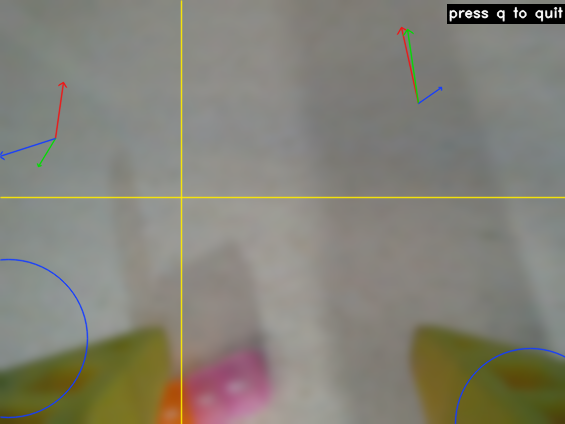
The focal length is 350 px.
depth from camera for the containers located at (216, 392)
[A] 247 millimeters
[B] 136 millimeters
A
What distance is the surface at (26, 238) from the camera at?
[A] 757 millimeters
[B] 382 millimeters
B
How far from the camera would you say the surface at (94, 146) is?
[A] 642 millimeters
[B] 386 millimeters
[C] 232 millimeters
B
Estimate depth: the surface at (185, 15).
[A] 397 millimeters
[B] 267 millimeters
A
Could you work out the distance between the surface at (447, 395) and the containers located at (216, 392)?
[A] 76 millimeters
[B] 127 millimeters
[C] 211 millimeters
C
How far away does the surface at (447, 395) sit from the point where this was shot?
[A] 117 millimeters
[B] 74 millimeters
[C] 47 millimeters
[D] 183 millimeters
B
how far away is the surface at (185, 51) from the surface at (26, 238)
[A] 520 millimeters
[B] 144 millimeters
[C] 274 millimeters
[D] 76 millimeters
C
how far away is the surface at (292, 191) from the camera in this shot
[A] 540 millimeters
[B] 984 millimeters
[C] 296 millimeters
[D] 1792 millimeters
C
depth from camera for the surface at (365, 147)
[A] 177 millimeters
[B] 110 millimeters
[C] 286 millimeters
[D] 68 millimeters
C
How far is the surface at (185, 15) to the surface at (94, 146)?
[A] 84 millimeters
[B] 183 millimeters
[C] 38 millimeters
B
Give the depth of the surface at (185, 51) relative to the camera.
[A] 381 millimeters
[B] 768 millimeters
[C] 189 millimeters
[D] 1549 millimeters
A
